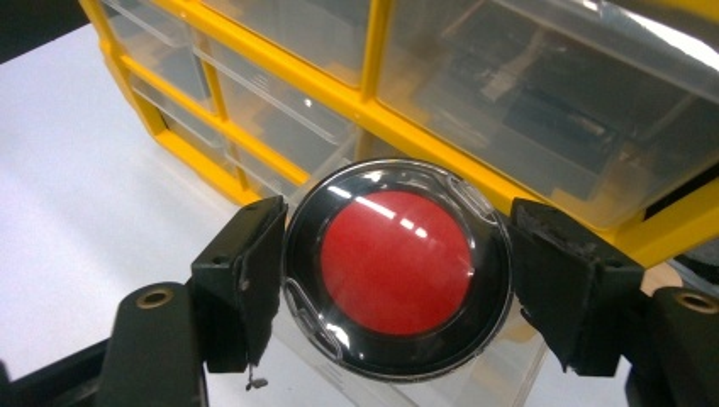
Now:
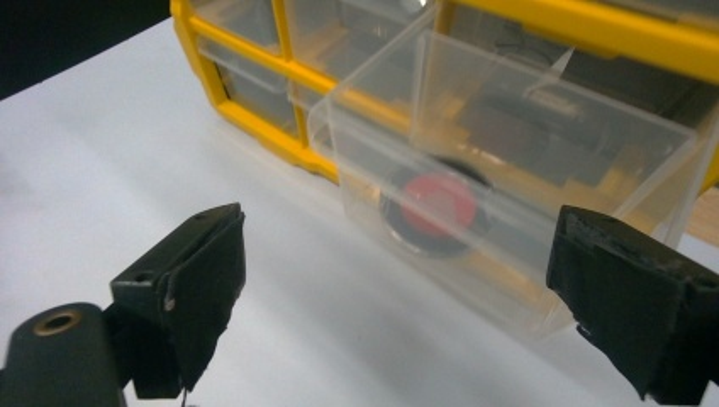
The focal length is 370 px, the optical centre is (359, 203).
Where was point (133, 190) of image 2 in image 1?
[62, 227]
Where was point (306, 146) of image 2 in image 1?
[245, 189]
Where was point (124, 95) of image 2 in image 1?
[51, 111]
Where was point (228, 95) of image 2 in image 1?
[165, 125]
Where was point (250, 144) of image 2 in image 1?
[190, 177]
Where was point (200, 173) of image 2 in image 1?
[137, 209]
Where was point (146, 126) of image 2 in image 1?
[77, 150]
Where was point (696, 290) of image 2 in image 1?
on the gripper
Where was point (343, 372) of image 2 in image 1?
out of view
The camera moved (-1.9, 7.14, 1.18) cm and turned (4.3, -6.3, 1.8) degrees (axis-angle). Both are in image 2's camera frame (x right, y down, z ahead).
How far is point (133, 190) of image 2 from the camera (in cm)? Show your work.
Match in image 1: (62, 227)
Lens distortion: small
Corrected for the turn = (62, 227) rotated by (-4.3, 6.3, -1.8) degrees = (123, 260)
Parallax in y = 260 - 190 = 70 px
Pixels from centre = 260 - 203 = 57 px
Depth = (focal length × move down - pixels from centre × move ahead) / parallax = (370 × 7.14 - 57 × 1.18) / 70 = (2641.8 - 67.26) / 70 = 2574.54 / 70 = 36.8 cm
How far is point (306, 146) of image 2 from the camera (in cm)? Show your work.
Match in image 1: (245, 189)
Lens distortion: small
Corrected for the turn = (245, 189) rotated by (-4.3, 6.3, -1.8) degrees = (288, 220)
Parallax in y = 220 - 146 = 74 px
Pixels from centre = 220 - 203 = 17 px
Depth = (focal length × move down - pixels from centre × move ahead) / parallax = (370 × 7.14 - 17 × 1.18) / 74 = (2641.8 - 20.06) / 74 = 2621.74 / 74 = 35.4 cm
